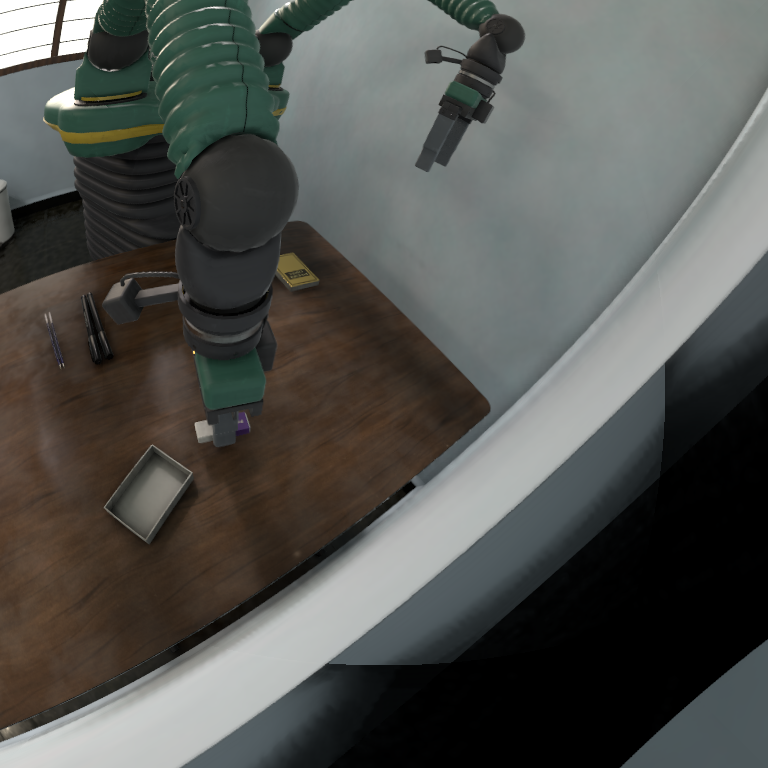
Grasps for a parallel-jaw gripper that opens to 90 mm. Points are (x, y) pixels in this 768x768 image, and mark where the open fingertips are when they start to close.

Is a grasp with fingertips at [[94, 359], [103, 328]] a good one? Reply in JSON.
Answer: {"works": false, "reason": "too_narrow"}

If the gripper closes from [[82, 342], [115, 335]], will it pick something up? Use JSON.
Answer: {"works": true}

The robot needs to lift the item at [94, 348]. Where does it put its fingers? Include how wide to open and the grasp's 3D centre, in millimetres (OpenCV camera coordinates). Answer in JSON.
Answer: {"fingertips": [[81, 331], [107, 321]], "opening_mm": 45, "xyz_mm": [-421, -83, 397]}

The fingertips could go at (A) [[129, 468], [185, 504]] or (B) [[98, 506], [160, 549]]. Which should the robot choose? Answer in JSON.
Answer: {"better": "A", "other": "off_balance"}

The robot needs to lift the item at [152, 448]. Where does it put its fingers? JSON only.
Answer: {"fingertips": [[123, 474], [180, 515]]}

